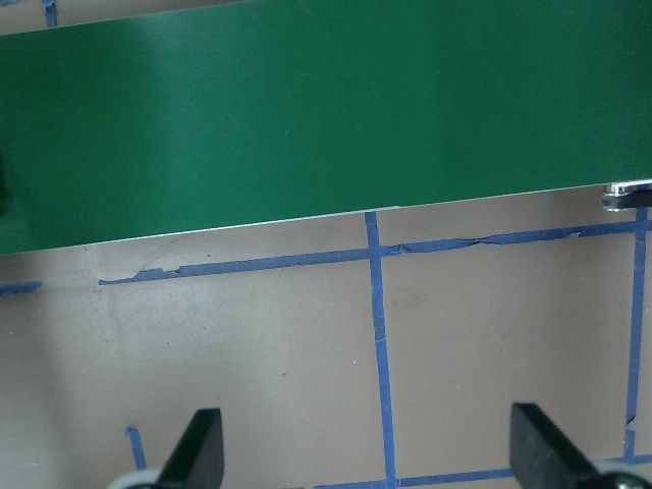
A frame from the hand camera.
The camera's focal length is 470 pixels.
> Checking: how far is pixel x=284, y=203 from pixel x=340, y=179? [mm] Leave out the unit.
44
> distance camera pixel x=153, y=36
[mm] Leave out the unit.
320
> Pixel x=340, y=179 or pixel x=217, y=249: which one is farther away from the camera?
pixel x=217, y=249
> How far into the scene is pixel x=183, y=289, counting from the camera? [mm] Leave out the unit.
429
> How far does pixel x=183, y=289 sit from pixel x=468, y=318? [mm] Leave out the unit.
261
